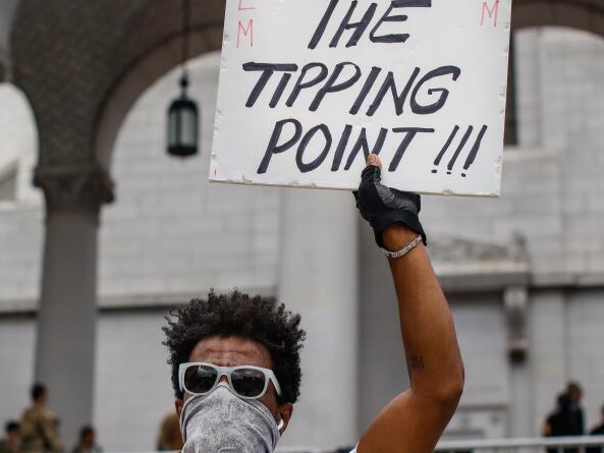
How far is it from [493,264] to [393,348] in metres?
9.87

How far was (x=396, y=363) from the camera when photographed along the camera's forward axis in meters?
17.4

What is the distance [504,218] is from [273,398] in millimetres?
24081

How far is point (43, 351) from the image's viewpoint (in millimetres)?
20463

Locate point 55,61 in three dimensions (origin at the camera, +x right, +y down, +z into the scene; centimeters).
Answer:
(-322, -216, 2180)

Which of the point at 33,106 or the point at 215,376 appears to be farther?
the point at 33,106

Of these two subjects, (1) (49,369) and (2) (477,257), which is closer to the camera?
(1) (49,369)

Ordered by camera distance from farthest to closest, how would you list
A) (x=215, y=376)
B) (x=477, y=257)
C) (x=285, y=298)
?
(x=477, y=257), (x=285, y=298), (x=215, y=376)

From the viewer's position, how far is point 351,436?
49.1ft

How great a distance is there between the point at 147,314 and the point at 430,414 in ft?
83.2

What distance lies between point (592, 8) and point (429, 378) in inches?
696

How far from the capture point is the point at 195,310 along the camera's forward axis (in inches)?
149

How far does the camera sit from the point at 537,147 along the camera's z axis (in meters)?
28.2

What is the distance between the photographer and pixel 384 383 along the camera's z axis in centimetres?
1727

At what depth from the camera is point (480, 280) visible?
1059 inches

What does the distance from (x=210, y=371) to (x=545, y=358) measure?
23170 mm

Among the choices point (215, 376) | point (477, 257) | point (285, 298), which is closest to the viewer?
point (215, 376)

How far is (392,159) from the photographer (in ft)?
13.7

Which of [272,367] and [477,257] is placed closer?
[272,367]

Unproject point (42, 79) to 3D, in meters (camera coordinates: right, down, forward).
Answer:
(-3.40, -1.92, 21.82)

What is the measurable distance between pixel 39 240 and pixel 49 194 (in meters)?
8.79

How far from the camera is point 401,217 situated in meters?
3.79

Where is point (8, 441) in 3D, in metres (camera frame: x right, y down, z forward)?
(-2.94, 2.16, 16.70)
